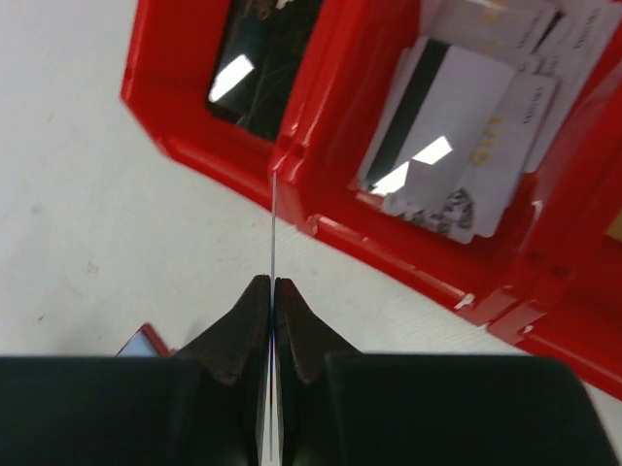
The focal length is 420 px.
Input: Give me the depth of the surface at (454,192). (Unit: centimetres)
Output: About 24.2 centimeters from the camera.
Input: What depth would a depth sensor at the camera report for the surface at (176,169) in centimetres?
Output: Looks like 34.1 centimeters.
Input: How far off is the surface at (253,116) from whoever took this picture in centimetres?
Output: Approximately 27.9 centimeters.
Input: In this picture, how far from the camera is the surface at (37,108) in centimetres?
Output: Roughly 39.7 centimeters from the viewpoint.
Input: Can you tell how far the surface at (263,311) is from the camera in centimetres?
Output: I'd estimate 10.5 centimeters.
